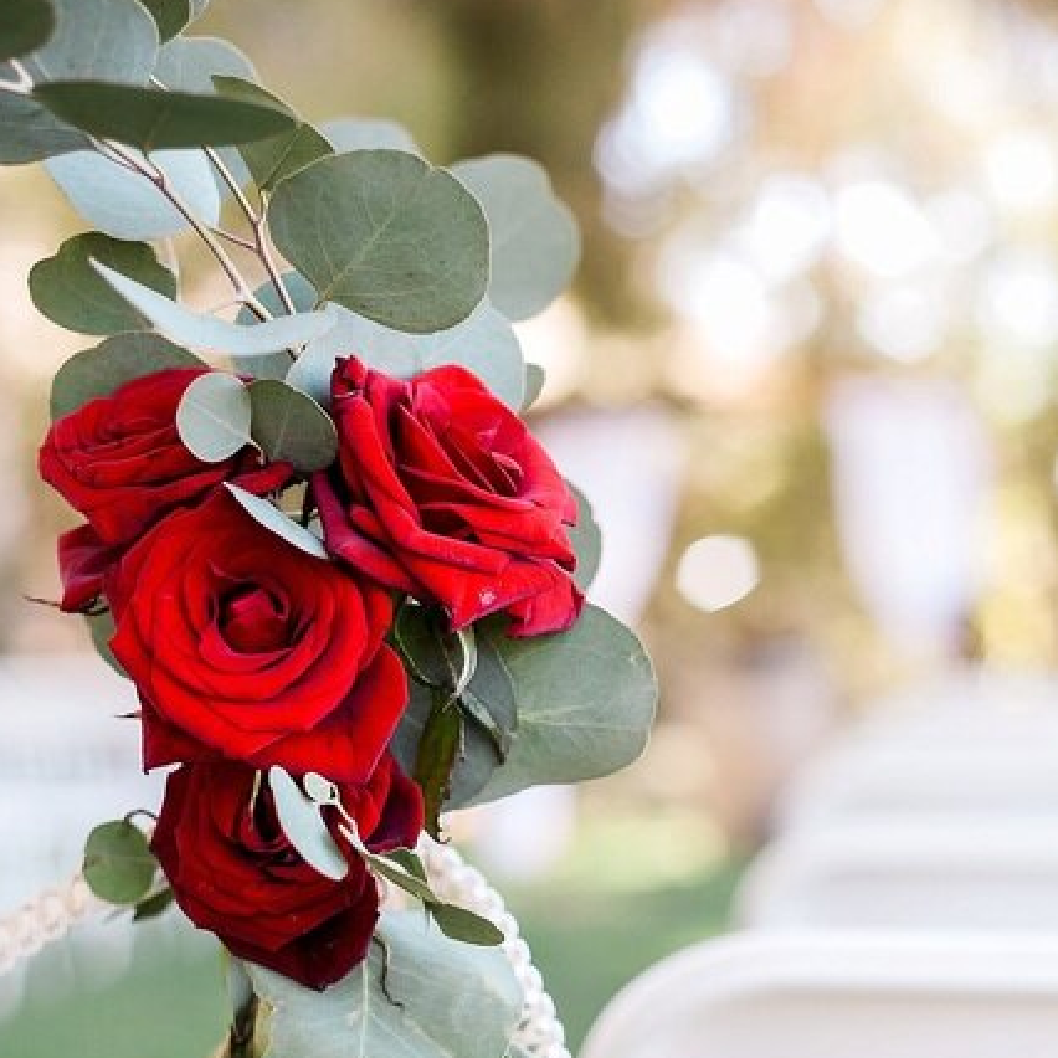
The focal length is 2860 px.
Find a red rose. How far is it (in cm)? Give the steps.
Pixel: (254, 646)
Edges: (122, 560), (388, 741)
Apparent size = sqrt((388 - 122)^2 + (741 - 560)^2) = 322 px
Physical size ≈ 8.5 cm
Depth = focal length * physical size / apparent size = 2860 * 8.5 / 322 = 75.5 cm
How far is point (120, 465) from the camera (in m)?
0.776
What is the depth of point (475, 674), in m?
0.828
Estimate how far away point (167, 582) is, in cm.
75.7
